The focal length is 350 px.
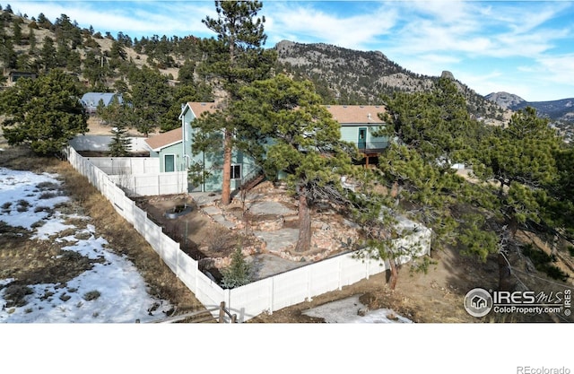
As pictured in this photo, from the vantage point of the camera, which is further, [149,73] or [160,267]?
[149,73]

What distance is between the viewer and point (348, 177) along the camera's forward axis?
12.0m

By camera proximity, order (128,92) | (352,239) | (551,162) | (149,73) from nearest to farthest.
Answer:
(551,162), (352,239), (149,73), (128,92)

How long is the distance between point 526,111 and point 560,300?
8.68m

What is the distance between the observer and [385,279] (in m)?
13.0

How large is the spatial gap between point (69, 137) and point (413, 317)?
26.4 metres

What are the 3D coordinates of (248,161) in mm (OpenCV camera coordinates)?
(-2551, -1681, 23750)

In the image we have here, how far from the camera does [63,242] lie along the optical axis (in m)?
13.0

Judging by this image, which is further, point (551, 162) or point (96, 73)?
point (96, 73)

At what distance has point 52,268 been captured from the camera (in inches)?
436

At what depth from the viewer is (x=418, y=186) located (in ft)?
34.0

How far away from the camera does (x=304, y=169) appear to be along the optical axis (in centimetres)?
1204

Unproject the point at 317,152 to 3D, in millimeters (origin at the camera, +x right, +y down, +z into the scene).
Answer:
(1084, -1229, 12797)

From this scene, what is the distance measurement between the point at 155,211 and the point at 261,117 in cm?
918

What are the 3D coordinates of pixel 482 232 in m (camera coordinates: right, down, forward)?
(5.82, 1.37, 10.59)

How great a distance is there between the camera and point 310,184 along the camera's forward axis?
13656mm

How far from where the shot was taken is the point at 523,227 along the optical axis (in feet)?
38.1

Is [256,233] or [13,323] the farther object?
[256,233]

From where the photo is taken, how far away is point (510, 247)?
11.7 meters

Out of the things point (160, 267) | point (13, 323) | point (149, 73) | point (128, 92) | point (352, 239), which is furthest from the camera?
point (128, 92)

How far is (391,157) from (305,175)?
3.13 m

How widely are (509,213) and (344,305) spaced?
246 inches

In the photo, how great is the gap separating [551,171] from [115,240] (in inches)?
587
